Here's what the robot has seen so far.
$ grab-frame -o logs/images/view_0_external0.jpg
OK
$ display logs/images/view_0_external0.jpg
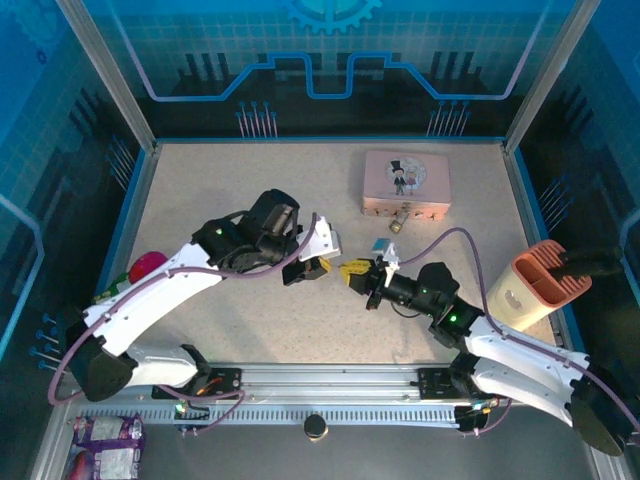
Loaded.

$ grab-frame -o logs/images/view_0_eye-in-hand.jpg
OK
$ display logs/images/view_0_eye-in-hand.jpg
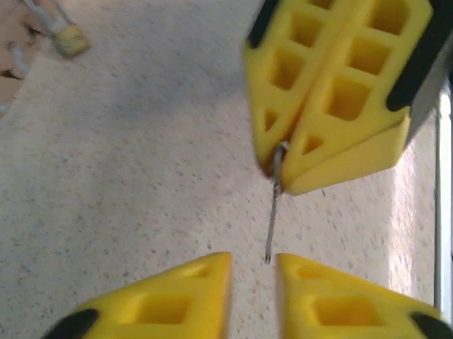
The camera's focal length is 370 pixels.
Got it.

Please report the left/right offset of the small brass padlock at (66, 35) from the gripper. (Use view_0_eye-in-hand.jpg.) left 19 centimetres
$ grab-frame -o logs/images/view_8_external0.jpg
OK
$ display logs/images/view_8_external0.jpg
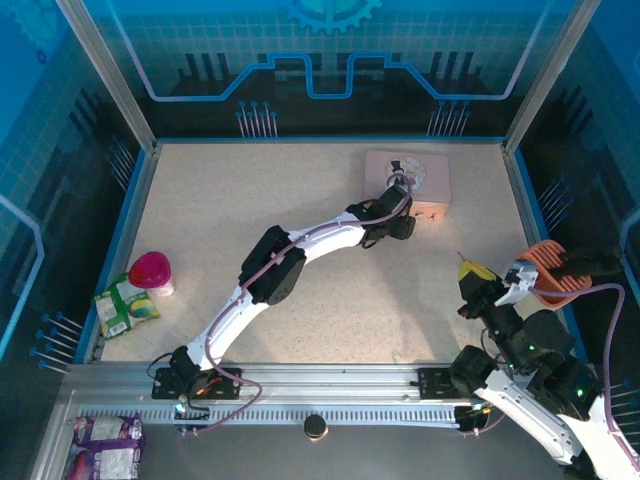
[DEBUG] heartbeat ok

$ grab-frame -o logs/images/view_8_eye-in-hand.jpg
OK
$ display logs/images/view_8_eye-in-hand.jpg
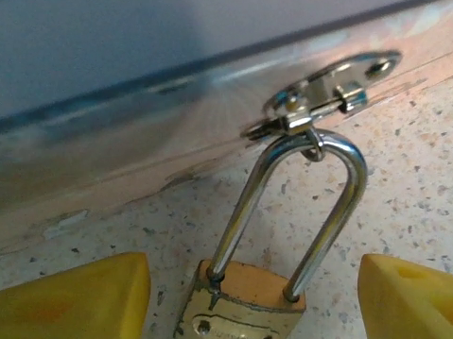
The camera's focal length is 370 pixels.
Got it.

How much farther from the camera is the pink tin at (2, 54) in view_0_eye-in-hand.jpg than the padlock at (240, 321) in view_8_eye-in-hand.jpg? 25 centimetres
